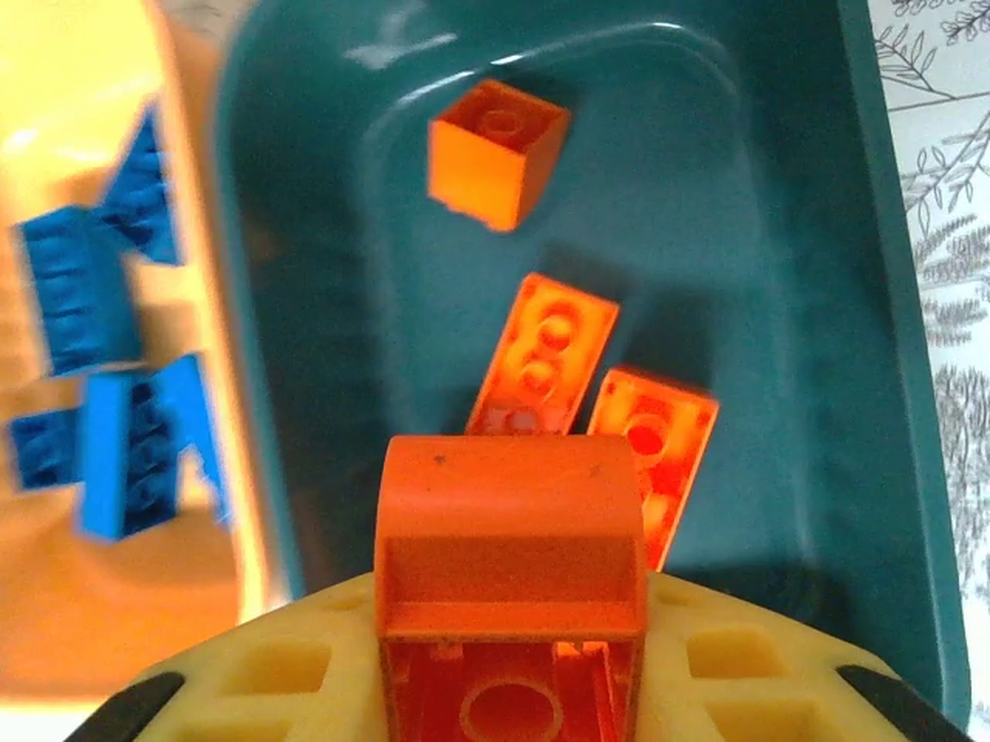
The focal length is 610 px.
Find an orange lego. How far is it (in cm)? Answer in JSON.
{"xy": [497, 142], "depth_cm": 18.1}
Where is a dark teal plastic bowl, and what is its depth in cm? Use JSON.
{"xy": [723, 200], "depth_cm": 19.0}
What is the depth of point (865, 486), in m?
0.158
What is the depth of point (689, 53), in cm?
18.7
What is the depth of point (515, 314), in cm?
19.9
